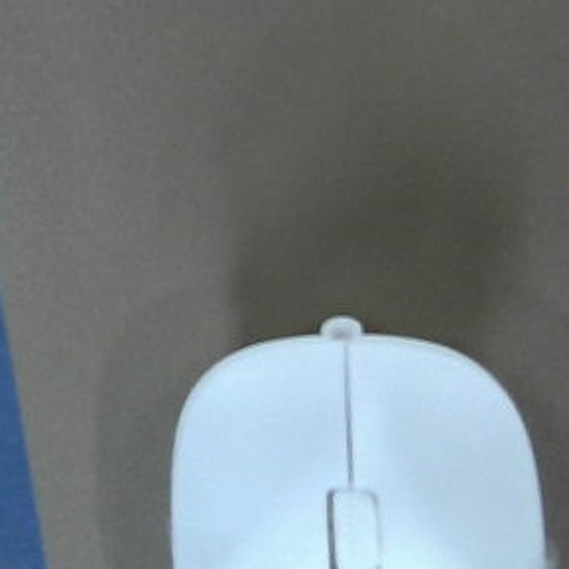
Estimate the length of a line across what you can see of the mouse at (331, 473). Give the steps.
True span ≈ 5.6 cm
Edge pixels: (172, 473), (536, 473)
Span in pixels = 536 − 172 = 364 px
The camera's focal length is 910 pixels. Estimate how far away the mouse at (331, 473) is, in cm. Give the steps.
Depth = focal length × true span / span in pixels = 910 × 5.6 / 364 = 14.0 cm
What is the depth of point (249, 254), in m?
0.15
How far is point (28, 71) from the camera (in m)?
0.14
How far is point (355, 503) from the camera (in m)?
0.14
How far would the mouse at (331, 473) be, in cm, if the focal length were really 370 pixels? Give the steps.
Depth = focal length × true span / span in pixels = 370 × 5.6 / 364 = 5.7 cm
